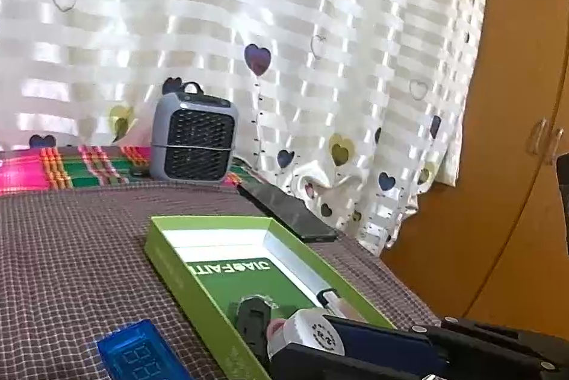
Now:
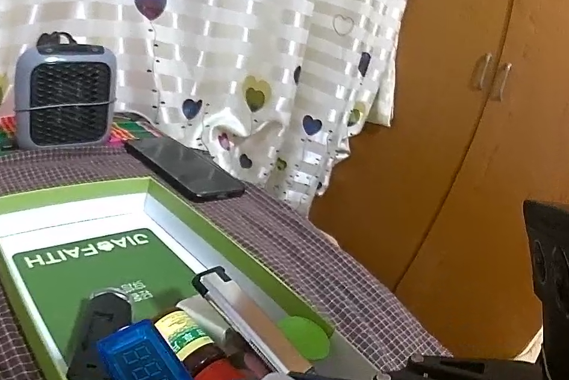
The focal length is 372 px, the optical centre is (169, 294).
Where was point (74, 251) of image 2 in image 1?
[217, 268]
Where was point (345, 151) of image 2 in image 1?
[414, 207]
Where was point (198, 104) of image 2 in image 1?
[291, 155]
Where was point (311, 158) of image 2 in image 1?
[383, 212]
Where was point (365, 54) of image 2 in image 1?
[436, 118]
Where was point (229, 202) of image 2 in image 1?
[325, 245]
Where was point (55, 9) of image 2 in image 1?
[179, 57]
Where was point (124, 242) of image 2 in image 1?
[252, 266]
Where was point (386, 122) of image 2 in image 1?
[451, 182]
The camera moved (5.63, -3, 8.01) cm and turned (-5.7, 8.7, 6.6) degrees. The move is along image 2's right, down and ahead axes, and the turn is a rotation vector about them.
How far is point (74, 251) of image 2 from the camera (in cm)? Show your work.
Same point in image 1: (217, 268)
Lens distortion: small
Corrected for the turn = (217, 268) rotated by (5.7, -8.7, -6.6) degrees = (155, 229)
Disparity in x = 155 - 74 = 81 px
Pixels from centre = 155 - 169 = -14 px
Depth = (focal length · move right - pixels from centre · move ahead) / disparity = (372 · 5.63 - (-14) · 8.01) / 81 = (2094.36 - (-112.14)) / 81 = 2206.5 / 81 = 27.2 cm
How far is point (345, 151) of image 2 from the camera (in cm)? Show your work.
Same point in image 1: (414, 207)
Lens distortion: too large to triangulate
Estimated depth ≈ 83.2 cm
